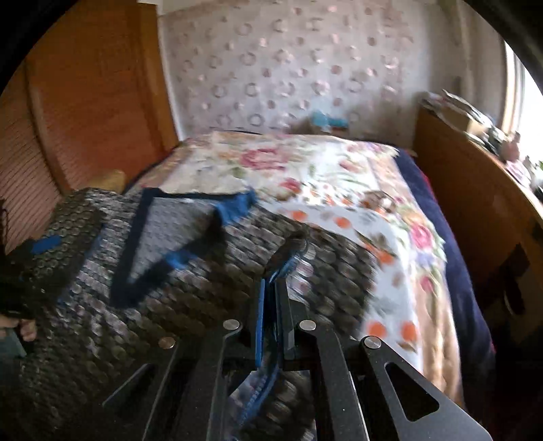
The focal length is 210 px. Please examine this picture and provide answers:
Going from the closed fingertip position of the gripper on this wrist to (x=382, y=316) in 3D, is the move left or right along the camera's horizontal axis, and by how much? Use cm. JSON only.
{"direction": "right", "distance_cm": 10.7}

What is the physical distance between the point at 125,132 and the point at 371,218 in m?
1.165

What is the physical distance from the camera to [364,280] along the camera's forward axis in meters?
0.203

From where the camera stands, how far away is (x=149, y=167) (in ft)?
3.355

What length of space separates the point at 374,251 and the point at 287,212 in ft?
0.419

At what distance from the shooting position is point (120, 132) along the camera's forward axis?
0.796m

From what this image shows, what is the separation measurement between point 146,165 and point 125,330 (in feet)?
3.762

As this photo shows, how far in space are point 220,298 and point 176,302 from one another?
50 millimetres

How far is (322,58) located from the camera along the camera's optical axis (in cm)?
124.2

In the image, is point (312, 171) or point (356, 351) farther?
point (312, 171)

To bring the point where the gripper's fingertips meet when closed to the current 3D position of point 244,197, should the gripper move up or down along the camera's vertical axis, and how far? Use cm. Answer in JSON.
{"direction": "up", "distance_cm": 8.8}

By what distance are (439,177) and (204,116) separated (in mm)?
2126

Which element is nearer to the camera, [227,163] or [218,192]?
[218,192]

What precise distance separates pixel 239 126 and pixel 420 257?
1854 mm

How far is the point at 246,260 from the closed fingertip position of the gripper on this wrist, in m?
0.099

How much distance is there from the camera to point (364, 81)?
4.233 feet

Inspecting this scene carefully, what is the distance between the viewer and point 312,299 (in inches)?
7.57

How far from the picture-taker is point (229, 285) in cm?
20.8

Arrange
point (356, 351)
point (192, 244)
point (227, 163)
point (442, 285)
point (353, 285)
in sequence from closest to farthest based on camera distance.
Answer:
point (356, 351) < point (353, 285) < point (192, 244) < point (442, 285) < point (227, 163)

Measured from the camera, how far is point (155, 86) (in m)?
1.411

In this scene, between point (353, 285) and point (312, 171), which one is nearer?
point (353, 285)

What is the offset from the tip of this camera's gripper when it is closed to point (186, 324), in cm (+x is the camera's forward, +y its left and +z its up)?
(5.7, 8.3, -5.2)

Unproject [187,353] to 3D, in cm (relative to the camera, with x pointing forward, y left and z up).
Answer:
(6.3, 2.9, -4.2)

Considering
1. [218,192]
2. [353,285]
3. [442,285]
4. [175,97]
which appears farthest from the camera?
[175,97]

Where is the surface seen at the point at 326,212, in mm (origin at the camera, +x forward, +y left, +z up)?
(298, -81, 31)

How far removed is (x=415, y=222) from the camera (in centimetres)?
62.1

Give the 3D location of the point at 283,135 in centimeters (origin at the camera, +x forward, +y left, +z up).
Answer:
(120.9, -8.4, 60.6)
